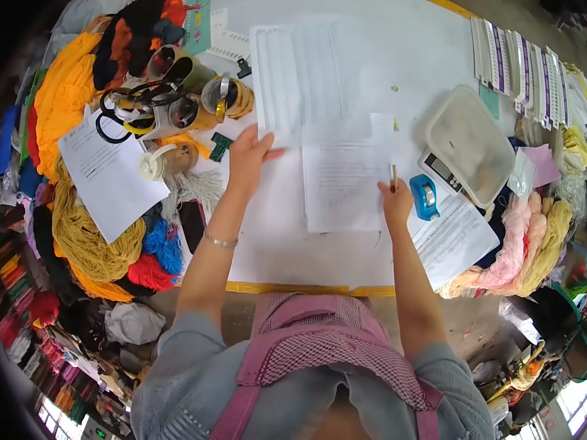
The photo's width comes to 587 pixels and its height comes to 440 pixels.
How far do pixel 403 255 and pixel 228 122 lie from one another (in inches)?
20.31

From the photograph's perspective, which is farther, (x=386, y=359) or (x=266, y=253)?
(x=266, y=253)

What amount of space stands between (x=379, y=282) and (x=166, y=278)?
2.140 feet

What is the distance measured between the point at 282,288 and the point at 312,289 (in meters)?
0.094

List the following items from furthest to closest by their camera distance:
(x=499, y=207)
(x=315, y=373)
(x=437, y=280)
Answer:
1. (x=437, y=280)
2. (x=499, y=207)
3. (x=315, y=373)

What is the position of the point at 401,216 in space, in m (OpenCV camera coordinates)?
(0.238, -0.010, 0.460)

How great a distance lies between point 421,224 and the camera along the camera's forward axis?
0.569 metres

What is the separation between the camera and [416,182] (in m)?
0.495

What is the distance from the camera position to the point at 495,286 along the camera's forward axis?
1.567 ft

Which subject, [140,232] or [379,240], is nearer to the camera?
[140,232]

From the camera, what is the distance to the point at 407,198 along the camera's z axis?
46.8cm

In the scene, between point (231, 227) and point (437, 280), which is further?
point (437, 280)

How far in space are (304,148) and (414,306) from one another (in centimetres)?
41.8

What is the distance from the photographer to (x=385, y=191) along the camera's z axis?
49.5cm

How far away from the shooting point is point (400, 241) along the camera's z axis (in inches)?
17.24

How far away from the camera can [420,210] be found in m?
0.522

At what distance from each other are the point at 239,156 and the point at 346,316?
0.401 metres

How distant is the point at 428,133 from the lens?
0.384 meters

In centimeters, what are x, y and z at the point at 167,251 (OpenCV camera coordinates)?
(-38.2, 8.9, 59.6)

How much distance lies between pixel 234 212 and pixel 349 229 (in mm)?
331

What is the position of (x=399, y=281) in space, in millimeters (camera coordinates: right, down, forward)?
(213, 123, 407)

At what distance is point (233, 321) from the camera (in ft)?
5.919

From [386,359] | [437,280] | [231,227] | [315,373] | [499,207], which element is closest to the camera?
[315,373]
